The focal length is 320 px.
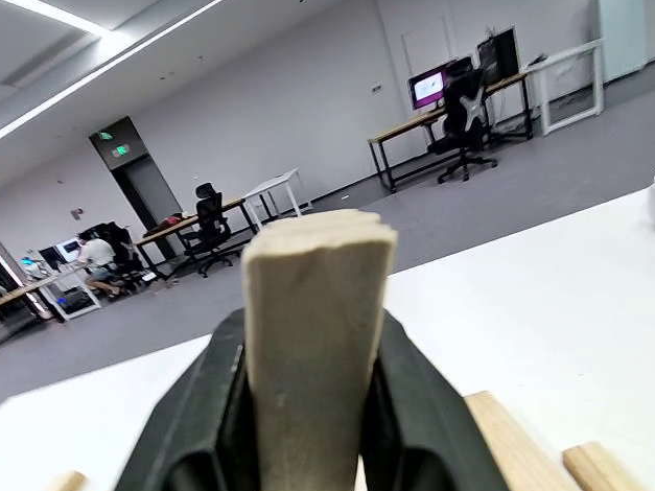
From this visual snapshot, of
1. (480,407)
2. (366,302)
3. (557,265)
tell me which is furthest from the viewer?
(557,265)

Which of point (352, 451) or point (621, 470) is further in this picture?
point (621, 470)

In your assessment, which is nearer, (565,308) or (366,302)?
(366,302)

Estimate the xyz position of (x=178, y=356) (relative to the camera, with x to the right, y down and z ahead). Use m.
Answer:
(-0.245, 0.182, 0.499)

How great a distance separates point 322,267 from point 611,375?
0.282m

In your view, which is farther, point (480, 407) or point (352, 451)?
point (480, 407)

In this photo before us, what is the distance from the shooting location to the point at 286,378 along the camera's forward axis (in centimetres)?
5.8

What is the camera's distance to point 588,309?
28.3cm

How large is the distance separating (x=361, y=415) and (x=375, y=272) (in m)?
0.030

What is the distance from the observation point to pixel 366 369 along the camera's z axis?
0.193 ft

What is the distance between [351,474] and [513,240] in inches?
16.82

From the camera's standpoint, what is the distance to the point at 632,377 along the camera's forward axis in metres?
0.217

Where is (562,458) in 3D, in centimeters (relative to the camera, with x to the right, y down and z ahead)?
(14.7, 13.2, 18.8)

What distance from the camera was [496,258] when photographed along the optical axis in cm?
40.0

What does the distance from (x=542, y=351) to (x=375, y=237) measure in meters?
0.284

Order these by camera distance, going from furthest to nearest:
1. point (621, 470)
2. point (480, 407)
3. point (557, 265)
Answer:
point (557, 265) → point (480, 407) → point (621, 470)

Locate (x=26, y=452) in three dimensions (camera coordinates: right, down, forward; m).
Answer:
(-0.458, 0.314, 0.431)

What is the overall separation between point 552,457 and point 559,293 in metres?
0.171

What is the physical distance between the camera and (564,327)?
0.276 meters

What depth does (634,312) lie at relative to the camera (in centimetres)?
26.2

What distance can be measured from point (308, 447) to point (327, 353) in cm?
2.3

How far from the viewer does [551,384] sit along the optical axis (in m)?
0.234

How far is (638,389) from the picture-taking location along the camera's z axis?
0.209 m
